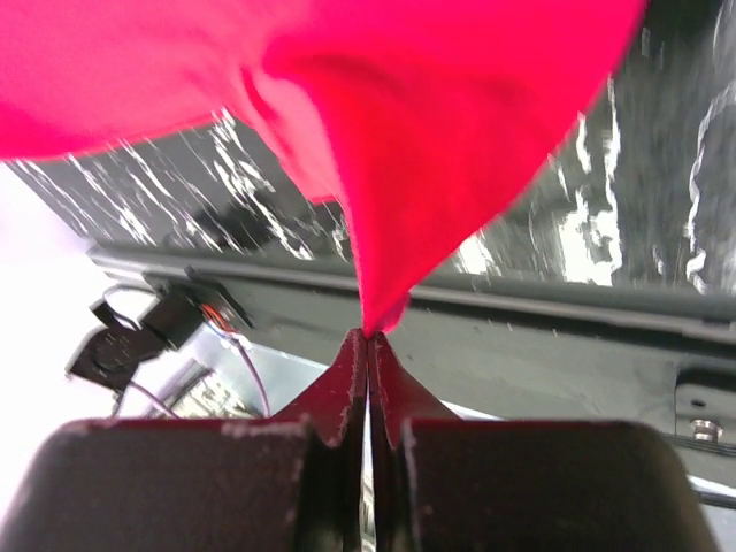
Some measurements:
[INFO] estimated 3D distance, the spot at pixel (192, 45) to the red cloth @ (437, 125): 0.151 meters.
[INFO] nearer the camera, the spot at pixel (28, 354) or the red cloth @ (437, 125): The red cloth @ (437, 125).
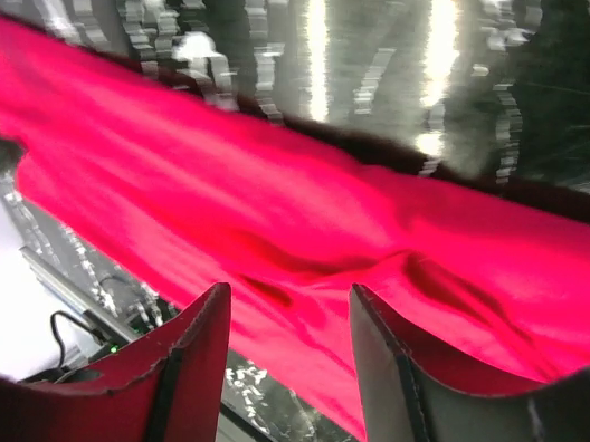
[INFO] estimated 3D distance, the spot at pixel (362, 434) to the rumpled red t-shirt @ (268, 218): 0.172 meters.
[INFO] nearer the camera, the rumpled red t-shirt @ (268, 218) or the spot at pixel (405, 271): The spot at pixel (405, 271).
